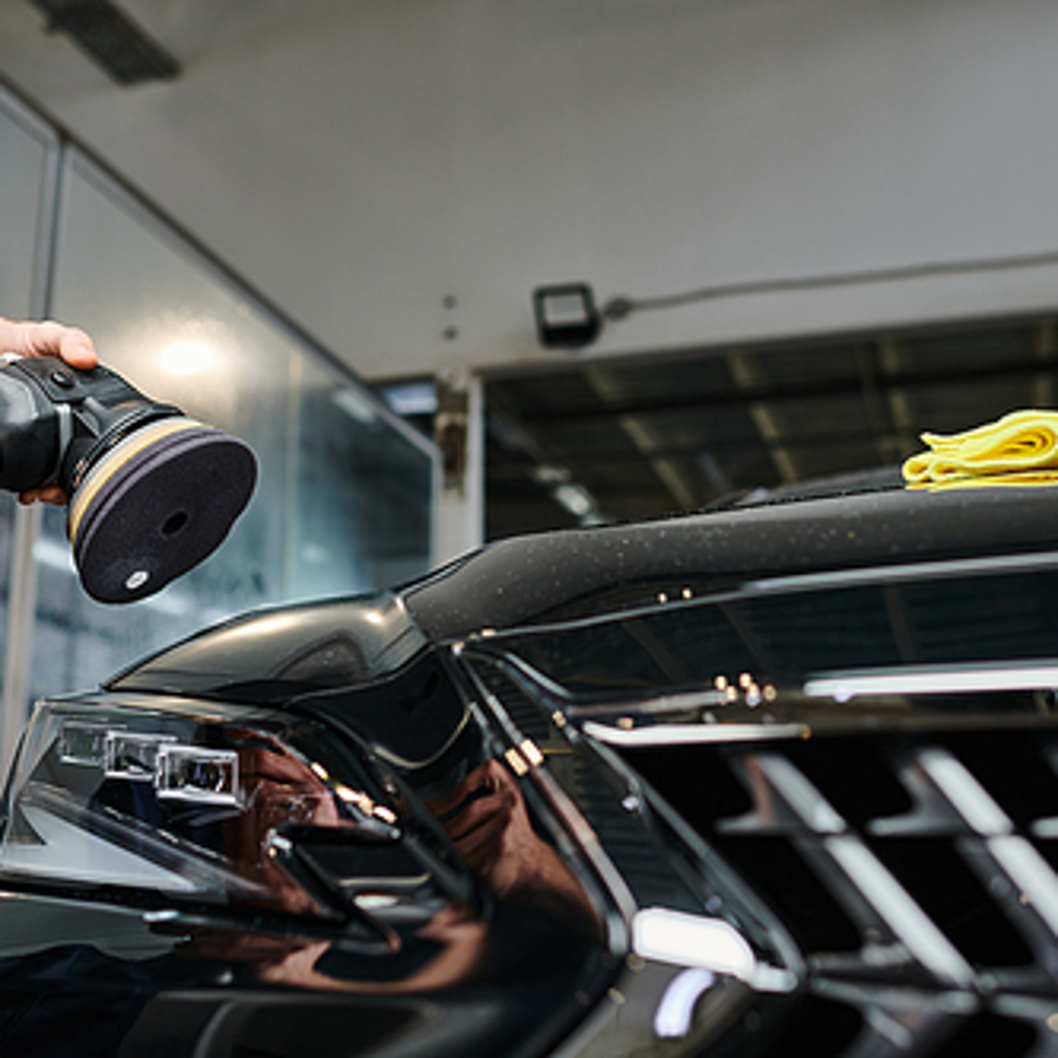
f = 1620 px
The black polishing pad seen at 157,506 or point 948,627: which one is farther away from the camera? Tell me briefly.
I'd go with the black polishing pad seen at 157,506.
Is it point 513,872 or the polisher body that's farther from the camera? Tell me briefly.
The polisher body is more distant.
Hey, which is nearer the camera, point 757,846 or point 42,805? Tell me briefly.
That's point 757,846.
Depth of the yellow microfiber cloth from the viewer? A rough figure will do. Tell me briefly.
118 cm or so.
